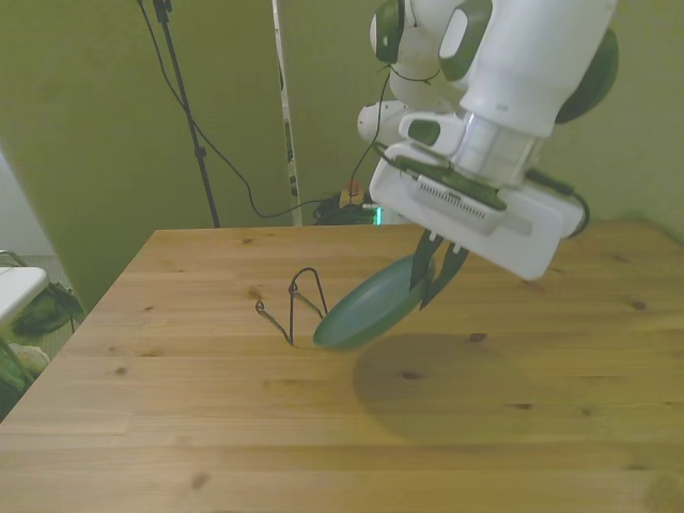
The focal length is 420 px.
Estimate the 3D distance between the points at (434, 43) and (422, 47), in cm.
2.1
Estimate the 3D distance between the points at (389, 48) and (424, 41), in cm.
6.2
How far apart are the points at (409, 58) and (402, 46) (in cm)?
3.3
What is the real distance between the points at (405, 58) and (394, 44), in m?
0.041
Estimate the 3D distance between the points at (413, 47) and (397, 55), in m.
0.032
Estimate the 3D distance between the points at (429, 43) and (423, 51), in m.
0.018
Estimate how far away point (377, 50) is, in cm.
76.9
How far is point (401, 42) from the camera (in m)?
0.737
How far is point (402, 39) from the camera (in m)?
0.734
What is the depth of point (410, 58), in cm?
76.9
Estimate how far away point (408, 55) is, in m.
0.760
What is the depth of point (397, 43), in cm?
73.7
